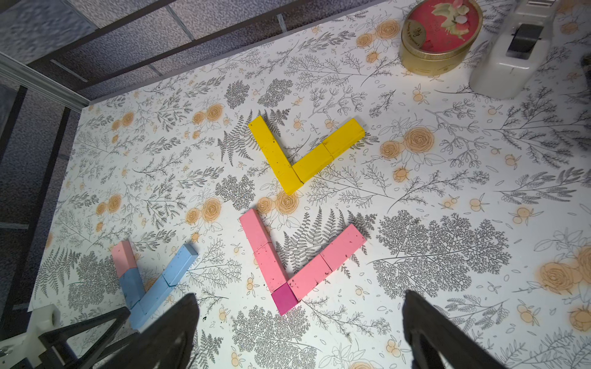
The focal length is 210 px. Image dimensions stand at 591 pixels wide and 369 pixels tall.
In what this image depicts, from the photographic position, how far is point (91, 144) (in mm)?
546

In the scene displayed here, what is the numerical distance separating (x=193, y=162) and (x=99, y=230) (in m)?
0.263

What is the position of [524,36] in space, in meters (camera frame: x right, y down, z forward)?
(0.272, -0.169, 0.249)

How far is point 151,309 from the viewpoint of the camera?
35.5cm

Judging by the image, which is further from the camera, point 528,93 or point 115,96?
point 115,96

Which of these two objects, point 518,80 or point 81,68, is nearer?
point 518,80

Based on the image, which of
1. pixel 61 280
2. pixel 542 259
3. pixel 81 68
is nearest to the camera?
pixel 542 259

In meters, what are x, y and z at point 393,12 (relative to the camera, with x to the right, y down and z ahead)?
(0.171, -0.293, 0.374)

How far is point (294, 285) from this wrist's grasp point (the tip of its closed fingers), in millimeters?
213

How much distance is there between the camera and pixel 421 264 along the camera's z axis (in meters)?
0.267

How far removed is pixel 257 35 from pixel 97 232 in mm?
546

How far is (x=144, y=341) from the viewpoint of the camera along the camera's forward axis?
0.069m

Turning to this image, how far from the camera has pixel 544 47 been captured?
0.800ft

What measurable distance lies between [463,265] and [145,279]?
512mm

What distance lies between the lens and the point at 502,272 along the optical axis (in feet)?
0.793

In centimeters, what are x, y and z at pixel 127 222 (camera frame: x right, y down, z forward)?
(-36.3, 7.3, 43.8)

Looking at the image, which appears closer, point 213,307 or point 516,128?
point 516,128

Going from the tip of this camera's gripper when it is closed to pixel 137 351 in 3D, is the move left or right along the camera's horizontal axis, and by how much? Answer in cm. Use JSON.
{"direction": "left", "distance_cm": 5.1}

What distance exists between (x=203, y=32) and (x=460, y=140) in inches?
21.40

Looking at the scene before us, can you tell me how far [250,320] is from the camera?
313 millimetres

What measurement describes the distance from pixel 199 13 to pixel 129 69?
26.8 centimetres

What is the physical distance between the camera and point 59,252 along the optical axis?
18.80 inches

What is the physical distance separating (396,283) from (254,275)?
20.5 cm

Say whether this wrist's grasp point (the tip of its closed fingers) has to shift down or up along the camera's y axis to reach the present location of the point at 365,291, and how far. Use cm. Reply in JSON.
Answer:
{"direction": "down", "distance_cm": 8.1}

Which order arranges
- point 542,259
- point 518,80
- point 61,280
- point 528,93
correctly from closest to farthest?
1. point 542,259
2. point 518,80
3. point 528,93
4. point 61,280

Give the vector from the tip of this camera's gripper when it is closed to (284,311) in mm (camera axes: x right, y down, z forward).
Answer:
(-20, 111, 192)

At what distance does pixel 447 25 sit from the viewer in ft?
0.969
